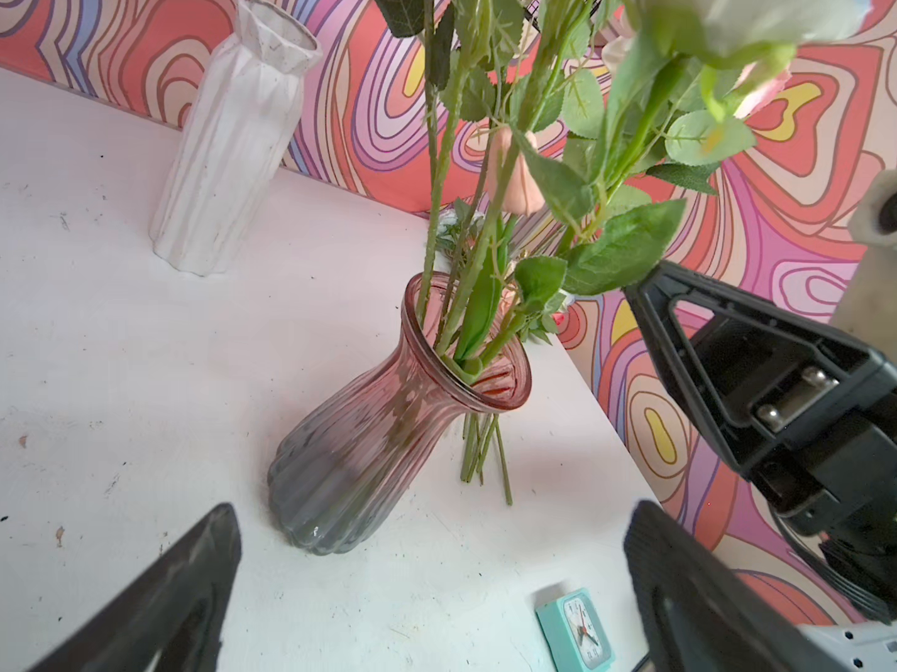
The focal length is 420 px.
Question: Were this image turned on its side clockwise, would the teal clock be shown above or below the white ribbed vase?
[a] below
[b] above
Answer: [a]

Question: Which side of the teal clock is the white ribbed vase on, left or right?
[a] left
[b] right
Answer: [a]

